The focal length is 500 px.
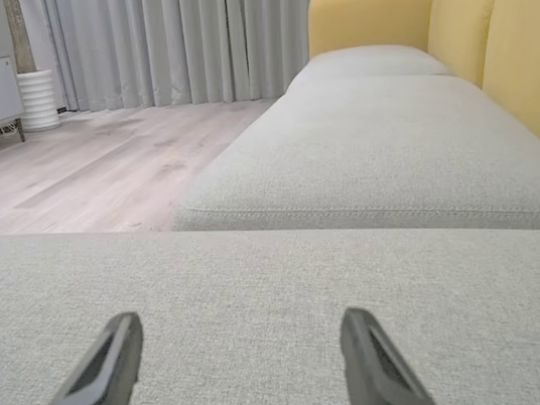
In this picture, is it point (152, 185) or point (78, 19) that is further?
point (78, 19)

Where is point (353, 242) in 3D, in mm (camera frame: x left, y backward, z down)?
(-70, -427, 35)

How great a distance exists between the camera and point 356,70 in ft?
6.146

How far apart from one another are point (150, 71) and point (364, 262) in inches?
153.24

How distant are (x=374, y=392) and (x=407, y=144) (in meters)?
0.710

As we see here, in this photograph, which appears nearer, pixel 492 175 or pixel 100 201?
pixel 492 175

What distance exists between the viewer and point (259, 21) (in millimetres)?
3770

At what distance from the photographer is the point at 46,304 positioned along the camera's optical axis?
0.337m

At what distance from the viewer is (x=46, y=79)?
3.371 meters

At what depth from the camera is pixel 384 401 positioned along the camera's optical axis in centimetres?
7.8

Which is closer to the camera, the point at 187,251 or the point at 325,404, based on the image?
the point at 325,404

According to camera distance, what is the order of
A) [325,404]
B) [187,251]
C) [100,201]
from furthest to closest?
[100,201] → [187,251] → [325,404]

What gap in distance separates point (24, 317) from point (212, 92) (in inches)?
147.94

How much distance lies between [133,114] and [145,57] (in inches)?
19.42

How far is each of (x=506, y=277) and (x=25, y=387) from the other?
0.315 m

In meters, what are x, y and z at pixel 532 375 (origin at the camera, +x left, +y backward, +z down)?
(-0.132, -0.246, 0.087)

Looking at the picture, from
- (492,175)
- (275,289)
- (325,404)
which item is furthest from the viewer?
(492,175)

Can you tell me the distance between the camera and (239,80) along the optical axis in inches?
153.69

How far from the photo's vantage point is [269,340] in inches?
11.03

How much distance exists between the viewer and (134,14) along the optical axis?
3877mm

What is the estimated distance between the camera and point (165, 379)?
0.253 meters

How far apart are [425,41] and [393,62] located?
925 millimetres

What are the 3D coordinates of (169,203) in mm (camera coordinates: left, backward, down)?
(358, -1769, 3)
